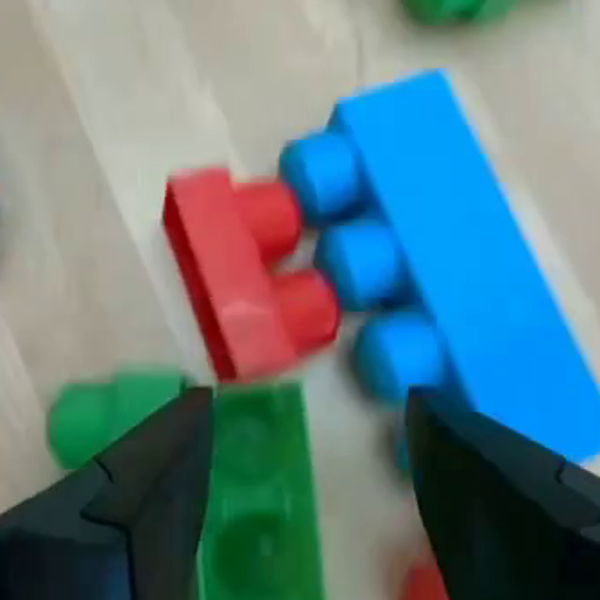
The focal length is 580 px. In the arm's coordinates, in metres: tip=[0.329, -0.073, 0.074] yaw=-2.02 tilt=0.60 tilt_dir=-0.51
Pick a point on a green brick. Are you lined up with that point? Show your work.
Green brick: pixel (260, 493)
Spot straight below the gripper: (287, 418)
Error right in the image ≈ -0.007 m
Error up in the image ≈ -0.019 m
Image right, in the arm's axes = (cos(yaw), sin(yaw)) = (cos(-2.02), sin(-2.02)) = (-0.434, -0.901)
Image up, in the arm's axes = (-sin(yaw), cos(yaw)) = (0.901, -0.434)
Move = error right · image right + error up · image up = -0.007 · (-0.434, -0.901) + (-0.019) · (0.901, -0.434) = (-0.014, 0.015) m
Target = tip + move = (0.329, -0.073) + (-0.014, 0.015) = (0.315, -0.058) m
Distance to move = √((-0.014)² + 0.015²) = 0.021 m
Lined up (within 0.02 m)? 0.021 ≥ 0.02, so no
